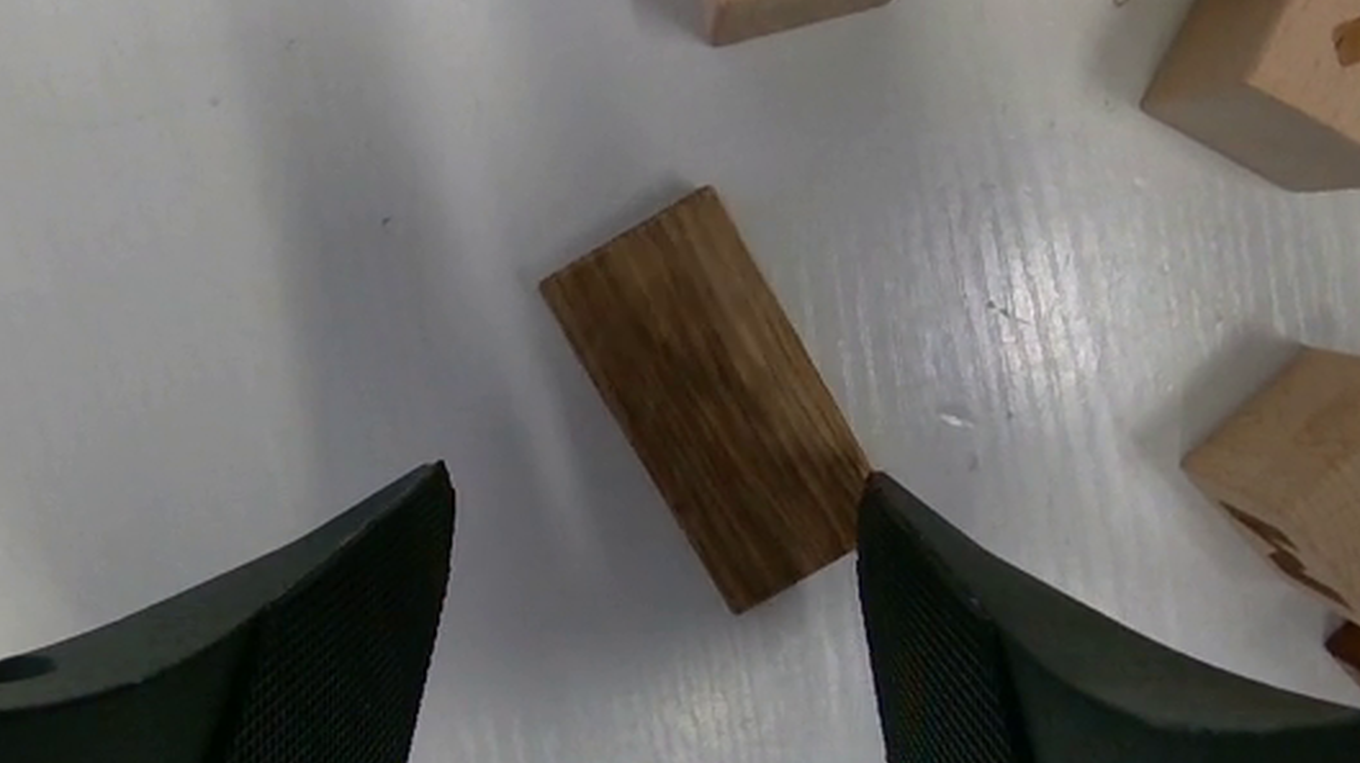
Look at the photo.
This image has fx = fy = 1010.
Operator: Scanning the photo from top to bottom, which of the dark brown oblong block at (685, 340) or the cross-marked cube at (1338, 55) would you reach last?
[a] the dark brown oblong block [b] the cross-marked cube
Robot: a
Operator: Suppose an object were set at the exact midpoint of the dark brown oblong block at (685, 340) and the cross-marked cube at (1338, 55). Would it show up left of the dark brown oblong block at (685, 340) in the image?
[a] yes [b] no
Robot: b
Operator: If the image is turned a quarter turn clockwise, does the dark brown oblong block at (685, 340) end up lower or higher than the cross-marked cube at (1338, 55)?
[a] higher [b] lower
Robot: a
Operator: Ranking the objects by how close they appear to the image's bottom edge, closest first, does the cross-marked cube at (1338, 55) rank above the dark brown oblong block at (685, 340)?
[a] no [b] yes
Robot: a
